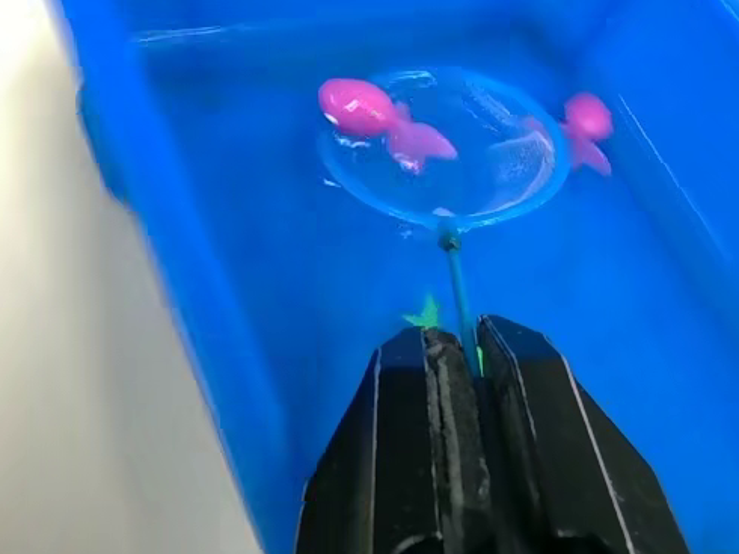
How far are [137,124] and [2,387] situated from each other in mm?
88

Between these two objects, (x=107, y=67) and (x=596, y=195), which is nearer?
(x=107, y=67)

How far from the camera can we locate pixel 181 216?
0.358ft

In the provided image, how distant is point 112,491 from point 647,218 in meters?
0.198

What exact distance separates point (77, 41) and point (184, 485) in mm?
105

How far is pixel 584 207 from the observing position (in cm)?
21.5

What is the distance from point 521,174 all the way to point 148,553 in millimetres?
139

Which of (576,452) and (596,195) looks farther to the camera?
(596,195)

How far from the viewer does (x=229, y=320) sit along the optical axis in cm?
10.2

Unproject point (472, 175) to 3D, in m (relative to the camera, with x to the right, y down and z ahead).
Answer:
(0.030, -0.030, 0.173)

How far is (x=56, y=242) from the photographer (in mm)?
180

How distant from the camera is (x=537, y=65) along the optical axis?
23.9cm

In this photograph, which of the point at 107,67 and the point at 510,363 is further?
the point at 107,67

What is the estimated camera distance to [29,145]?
0.632ft

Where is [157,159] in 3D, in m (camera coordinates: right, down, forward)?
(-0.039, -0.022, 0.113)

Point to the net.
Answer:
(439,148)

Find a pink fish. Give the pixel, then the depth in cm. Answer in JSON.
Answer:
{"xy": [356, 109], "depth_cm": 17.7}

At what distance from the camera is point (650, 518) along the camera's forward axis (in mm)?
57

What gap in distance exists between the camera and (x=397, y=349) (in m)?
0.078
